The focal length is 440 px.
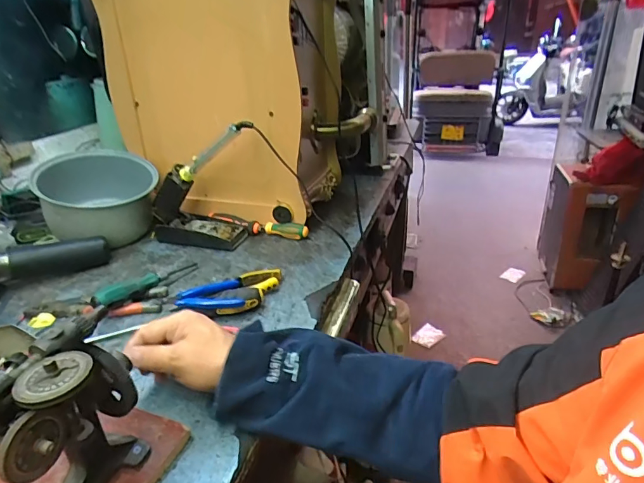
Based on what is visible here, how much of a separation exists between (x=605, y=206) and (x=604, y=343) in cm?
184.8

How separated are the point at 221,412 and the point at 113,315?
0.948 ft

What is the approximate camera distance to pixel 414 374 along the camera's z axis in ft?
1.448

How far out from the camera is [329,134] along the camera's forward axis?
37.87 inches

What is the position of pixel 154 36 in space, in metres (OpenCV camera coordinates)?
(-0.297, -0.363, 0.786)

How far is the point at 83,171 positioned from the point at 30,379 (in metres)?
0.732

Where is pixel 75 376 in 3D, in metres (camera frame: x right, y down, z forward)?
(-0.165, 0.091, 0.297)

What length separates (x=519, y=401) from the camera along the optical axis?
0.346 m

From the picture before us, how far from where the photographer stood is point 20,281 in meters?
0.723

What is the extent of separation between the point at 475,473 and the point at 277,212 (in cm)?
58.7

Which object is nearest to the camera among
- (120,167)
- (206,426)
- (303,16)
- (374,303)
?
(206,426)

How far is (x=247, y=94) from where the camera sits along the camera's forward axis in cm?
76.2

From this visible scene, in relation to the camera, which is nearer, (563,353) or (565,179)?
(563,353)

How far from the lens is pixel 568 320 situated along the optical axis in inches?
73.19

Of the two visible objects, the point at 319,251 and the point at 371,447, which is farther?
the point at 319,251

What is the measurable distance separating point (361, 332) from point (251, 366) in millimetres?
1193

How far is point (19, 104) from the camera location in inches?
40.21

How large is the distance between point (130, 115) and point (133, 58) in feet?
0.379

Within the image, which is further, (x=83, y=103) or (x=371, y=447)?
(x=83, y=103)

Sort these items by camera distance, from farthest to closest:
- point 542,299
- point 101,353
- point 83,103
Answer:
1. point 542,299
2. point 83,103
3. point 101,353

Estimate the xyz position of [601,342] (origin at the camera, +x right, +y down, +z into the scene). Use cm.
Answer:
(18.2, 6.6, 28.8)

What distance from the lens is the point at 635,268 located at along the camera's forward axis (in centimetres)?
154.4

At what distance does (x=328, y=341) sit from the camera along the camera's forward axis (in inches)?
18.81
